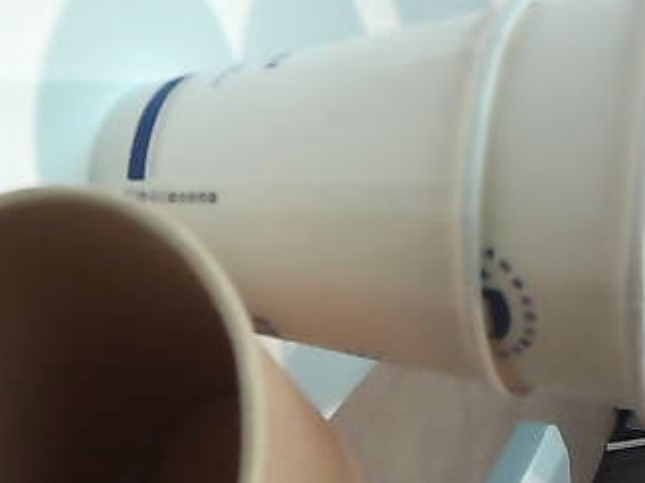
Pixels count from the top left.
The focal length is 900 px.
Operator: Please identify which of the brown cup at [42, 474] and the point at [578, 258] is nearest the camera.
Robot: The point at [578, 258].
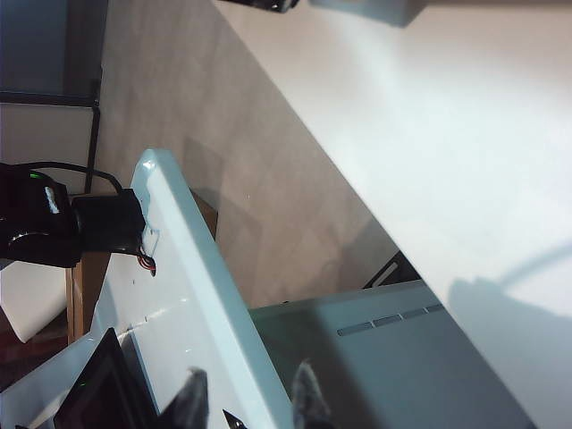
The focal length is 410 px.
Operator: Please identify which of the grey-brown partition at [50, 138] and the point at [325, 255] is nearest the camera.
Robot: The point at [325, 255].
